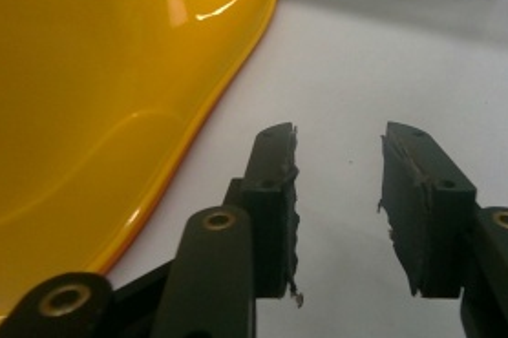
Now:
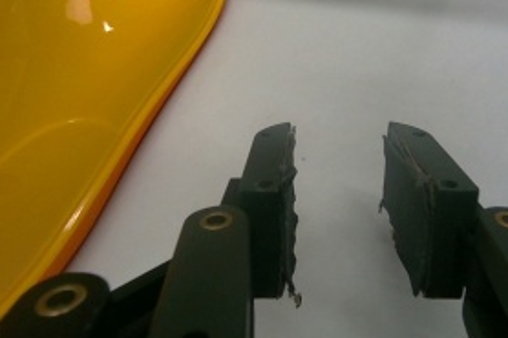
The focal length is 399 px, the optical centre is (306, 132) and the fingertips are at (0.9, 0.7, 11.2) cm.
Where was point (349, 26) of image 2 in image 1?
[390, 43]
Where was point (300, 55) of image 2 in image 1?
[344, 66]
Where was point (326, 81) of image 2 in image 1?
[368, 92]
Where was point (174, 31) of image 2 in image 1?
[228, 34]
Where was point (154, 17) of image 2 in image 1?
[209, 18]
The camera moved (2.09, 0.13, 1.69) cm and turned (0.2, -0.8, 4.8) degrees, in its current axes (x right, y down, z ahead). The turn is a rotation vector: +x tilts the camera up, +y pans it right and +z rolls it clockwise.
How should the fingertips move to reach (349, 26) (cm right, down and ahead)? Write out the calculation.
Same point in image 1: (390, 43)
Lens distortion: small
Without the rotation = (390, 43) rotated by (-0.2, 0.8, -4.8) degrees = (388, 37)
Shift in x = 388 − 349 = 39 px
Pixels from centre = 388 − 306 = 82 px
Depth = (focal length × move right − pixels from centre × move ahead) / shift = (399 × 2.09 − 82 × 1.69) / 39 = (833.91 − 138.58) / 39 = 695.33 / 39 = 17.8 cm
Right of the camera = (x − centre x) × depth / focal length = (349 − 306) × 17.8 / 399 = 1.9 cm
Down from the camera = (y − centre y) × depth / focal length = (26 − 132) × 17.8 / 399 = -4.7 cm
Offset = (right, down, depth) − fingertips = (1.9, -4.7, 17.8) − (0.9, 0.7, 11.2) = (1.0, -5.4, 6.6) cm
Between the fingers? no
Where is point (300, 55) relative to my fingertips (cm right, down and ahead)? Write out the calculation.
Same point in image 1: (344, 66)
Lens distortion: small
Without the rotation = (344, 66) rotated by (-0.2, 0.8, -4.8) degrees = (344, 64)
Shift in x = 344 − 300 = 44 px
Pixels from centre = 344 − 306 = 38 px
Depth = (focal length × move right − pixels from centre × move ahead) / shift = (399 × 2.09 − 38 × 1.69) / 44 = (833.91 − 64.22) / 44 = 769.69 / 44 = 17.5 cm
Right of the camera = (x − centre x) × depth / focal length = (300 − 306) × 17.5 / 399 = -0.3 cm
Down from the camera = (y − centre y) × depth / focal length = (55 − 132) × 17.5 / 399 = -3.4 cm
Offset = (right, down, depth) − fingertips = (-0.3, -3.4, 17.5) − (0.9, 0.7, 11.2) = (-1.2, -4.1, 6.3) cm
Between the fingers? no
